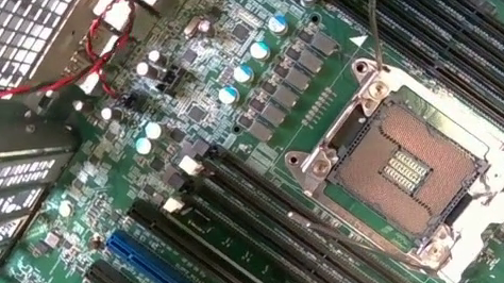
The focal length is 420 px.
Estimate the width of the square metal processor socket at pixel (401, 167): is it below 0.082 m? (Y/N)
Y
With the wrist camera held in place, toward which side should the square metal processor socket at pixel (401, 167) be moved to centre it horizontally in the image?
left
